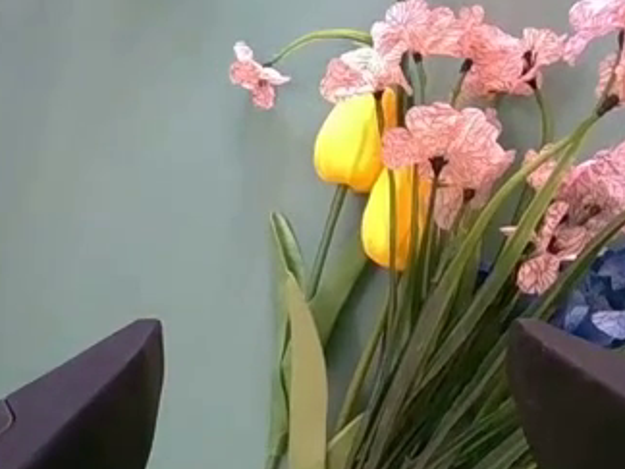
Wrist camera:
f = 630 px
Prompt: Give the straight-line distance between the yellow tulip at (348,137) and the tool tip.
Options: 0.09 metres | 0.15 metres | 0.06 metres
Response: 0.15 metres

